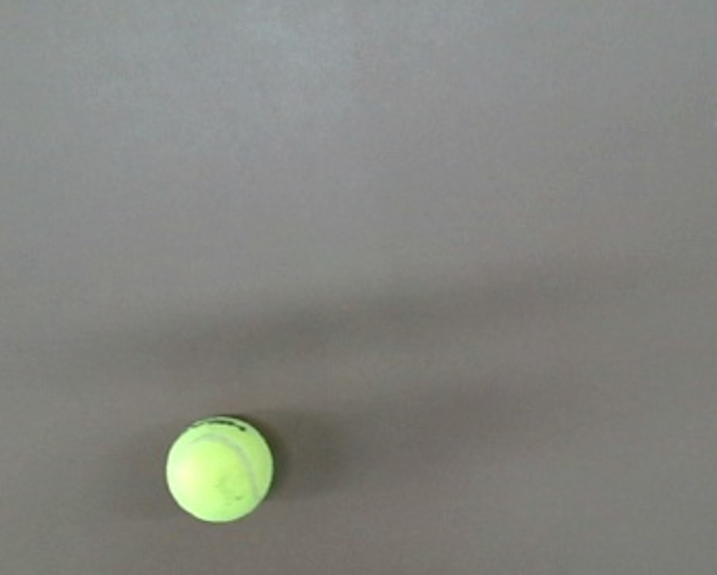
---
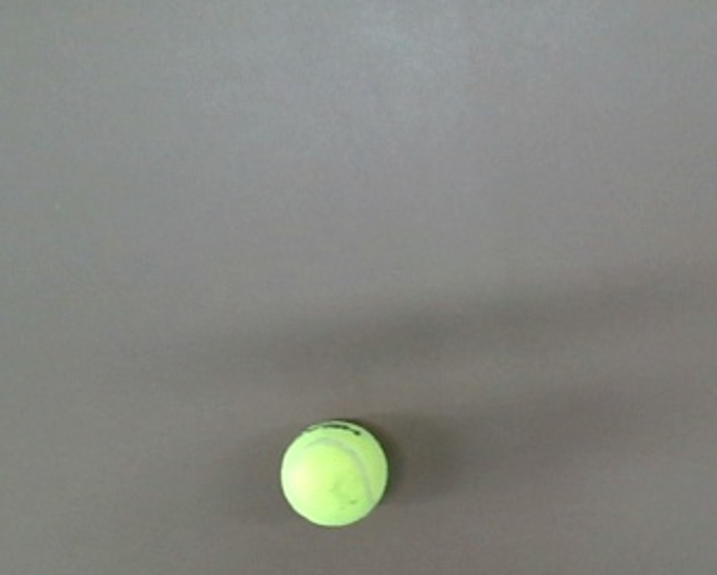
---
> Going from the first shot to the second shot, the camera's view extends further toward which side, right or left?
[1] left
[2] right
[1] left
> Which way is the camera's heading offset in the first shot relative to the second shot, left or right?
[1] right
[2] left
[1] right
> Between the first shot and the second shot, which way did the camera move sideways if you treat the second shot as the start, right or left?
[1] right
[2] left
[1] right
